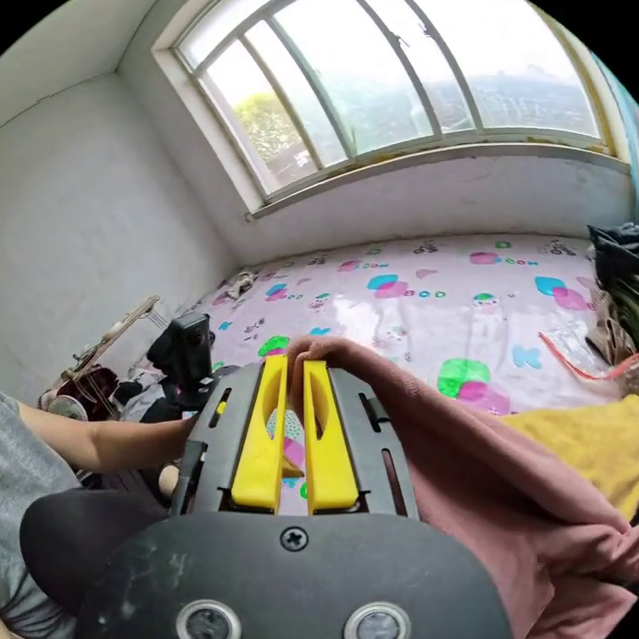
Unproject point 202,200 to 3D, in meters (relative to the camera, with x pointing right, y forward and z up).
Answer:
(-1.655, 3.092, 1.810)

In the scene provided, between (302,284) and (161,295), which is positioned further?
(161,295)

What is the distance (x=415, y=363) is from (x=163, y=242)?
3.305m

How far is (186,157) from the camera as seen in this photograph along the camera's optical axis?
102.51 inches

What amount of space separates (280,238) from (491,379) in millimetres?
2734

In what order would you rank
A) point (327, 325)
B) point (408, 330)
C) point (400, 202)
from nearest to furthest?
point (408, 330), point (327, 325), point (400, 202)

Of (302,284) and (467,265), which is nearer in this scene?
(467,265)

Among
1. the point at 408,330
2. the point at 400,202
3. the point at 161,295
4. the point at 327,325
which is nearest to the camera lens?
the point at 408,330

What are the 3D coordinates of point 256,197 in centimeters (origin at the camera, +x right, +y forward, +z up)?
(-79.0, 291.4, 161.8)

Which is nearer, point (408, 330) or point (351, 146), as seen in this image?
point (408, 330)

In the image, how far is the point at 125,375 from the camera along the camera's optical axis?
2409mm

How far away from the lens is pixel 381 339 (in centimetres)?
122.2

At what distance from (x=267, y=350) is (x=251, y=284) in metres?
1.463

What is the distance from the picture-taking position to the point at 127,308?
8.011ft

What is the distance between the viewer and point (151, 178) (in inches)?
97.22

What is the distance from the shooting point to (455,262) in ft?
5.072

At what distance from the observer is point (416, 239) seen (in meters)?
2.067

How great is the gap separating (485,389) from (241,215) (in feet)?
10.527

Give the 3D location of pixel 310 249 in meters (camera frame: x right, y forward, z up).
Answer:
(-0.099, 2.842, 0.839)

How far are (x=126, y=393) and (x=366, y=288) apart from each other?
84.01 inches

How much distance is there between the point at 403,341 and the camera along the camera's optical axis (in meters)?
1.151

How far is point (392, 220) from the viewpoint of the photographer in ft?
6.938

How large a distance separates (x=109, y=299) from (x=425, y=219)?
3.538 meters
